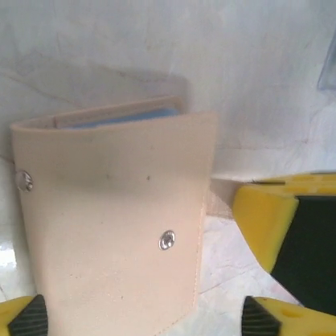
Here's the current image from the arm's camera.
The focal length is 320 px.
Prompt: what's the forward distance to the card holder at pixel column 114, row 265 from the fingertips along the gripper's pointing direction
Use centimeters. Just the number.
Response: 2.6

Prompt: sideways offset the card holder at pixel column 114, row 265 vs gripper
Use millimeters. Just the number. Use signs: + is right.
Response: -11

